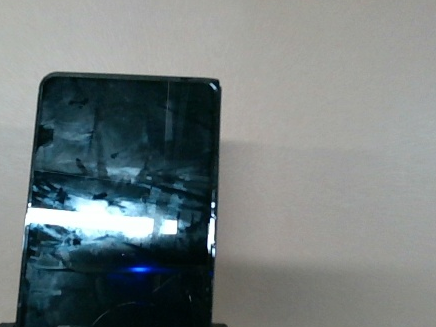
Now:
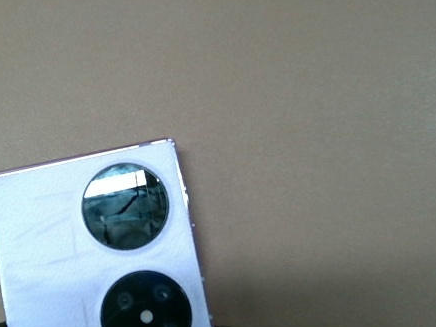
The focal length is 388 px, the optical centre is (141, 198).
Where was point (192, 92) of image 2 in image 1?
hidden
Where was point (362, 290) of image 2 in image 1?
[267, 268]
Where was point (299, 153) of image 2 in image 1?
[260, 165]
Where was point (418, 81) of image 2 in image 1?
[358, 141]
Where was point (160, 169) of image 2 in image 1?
moved
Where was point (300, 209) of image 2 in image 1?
[246, 204]
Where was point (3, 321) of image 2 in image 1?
on the gripper
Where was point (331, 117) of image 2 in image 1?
[291, 147]
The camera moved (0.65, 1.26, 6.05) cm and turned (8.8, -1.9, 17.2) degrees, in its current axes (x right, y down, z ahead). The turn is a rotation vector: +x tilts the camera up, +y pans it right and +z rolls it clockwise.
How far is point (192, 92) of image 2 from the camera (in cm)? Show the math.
Same point in image 1: hidden, so can't triangulate
Depth by eye ≈ 16.3 cm
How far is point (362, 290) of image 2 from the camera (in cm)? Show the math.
Same point in image 1: (267, 268)
Lens distortion: small
Corrected for the turn = (267, 268) rotated by (-8.8, 1.9, -17.2) degrees = (311, 287)
Parallax in x = 311 - 362 = -51 px
Pixels from centre = 311 - 141 = 170 px
Depth = (focal length × move right - pixels from centre × move ahead) / parallax = (388 × 0.65 - 170 × 6.05) / (-51) = (252.2 - 1028.5) / (-51) = -776.3 / (-51) = 15.2 cm
